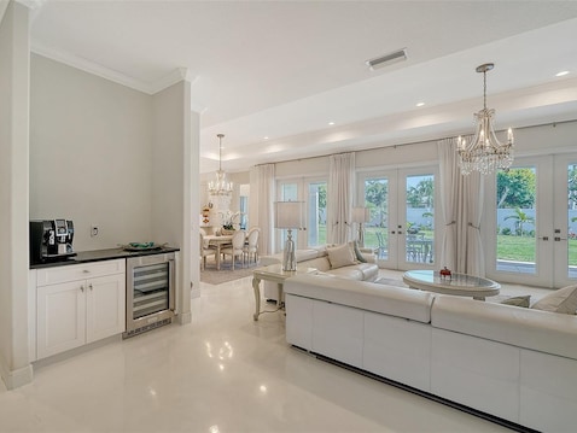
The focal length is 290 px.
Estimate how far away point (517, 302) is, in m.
2.107
